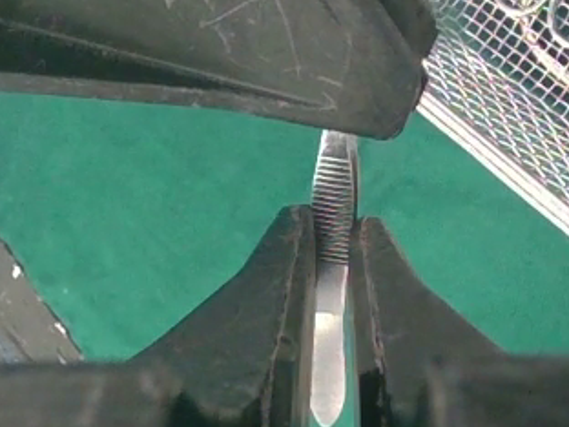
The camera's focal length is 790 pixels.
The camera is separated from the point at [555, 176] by 9 in.
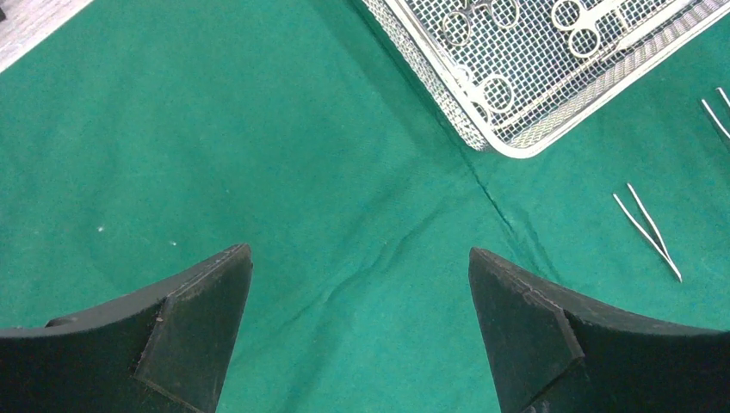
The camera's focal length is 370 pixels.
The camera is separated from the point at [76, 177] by 12 in.
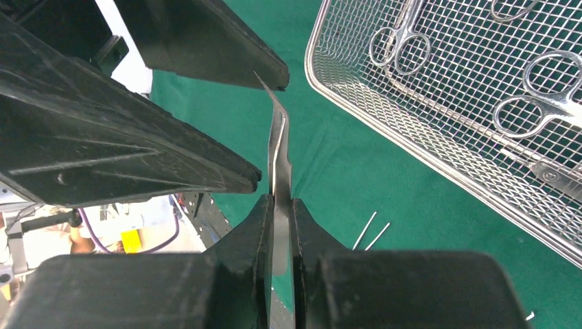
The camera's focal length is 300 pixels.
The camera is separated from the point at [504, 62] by 7 in.
